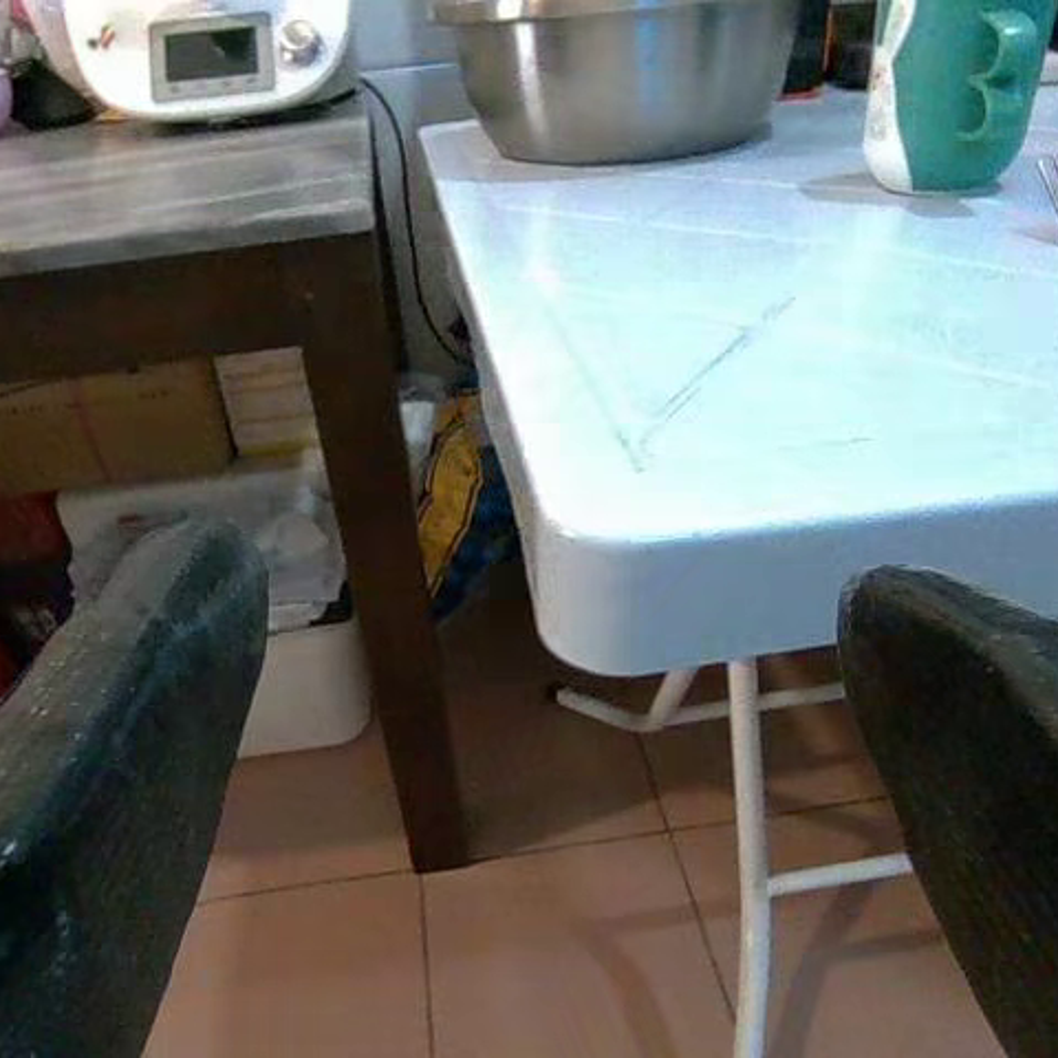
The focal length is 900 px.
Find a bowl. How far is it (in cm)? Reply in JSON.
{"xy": [574, 82], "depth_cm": 57.2}
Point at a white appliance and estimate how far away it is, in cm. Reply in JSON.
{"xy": [188, 60], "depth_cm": 85.8}
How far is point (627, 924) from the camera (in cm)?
90.8
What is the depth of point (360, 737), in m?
1.159
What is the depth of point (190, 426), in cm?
113.3
